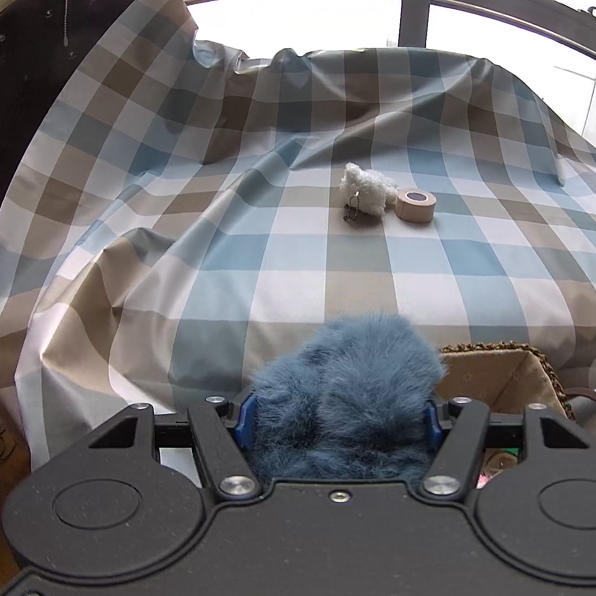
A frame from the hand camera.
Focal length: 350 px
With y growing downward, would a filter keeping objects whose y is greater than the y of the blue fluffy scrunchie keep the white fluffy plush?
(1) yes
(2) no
(2) no
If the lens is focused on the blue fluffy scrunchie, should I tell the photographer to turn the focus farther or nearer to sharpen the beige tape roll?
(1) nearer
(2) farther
(2) farther
